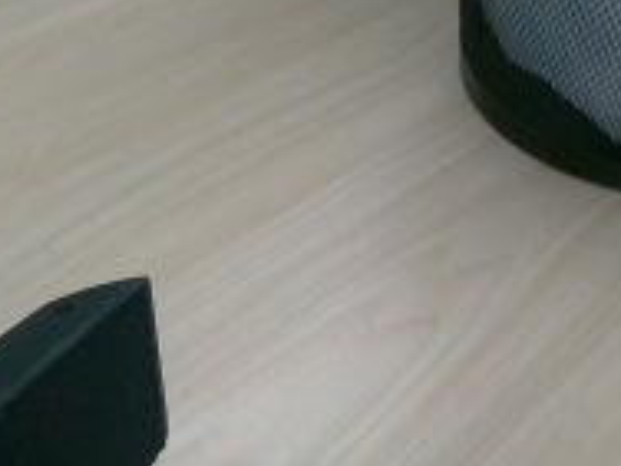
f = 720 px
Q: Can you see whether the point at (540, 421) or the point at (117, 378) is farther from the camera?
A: The point at (540, 421)
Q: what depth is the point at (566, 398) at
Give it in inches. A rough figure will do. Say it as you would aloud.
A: Nine inches
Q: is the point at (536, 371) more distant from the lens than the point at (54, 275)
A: No
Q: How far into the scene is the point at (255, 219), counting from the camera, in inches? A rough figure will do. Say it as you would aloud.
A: Twelve inches
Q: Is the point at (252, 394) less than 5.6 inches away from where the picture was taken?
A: No
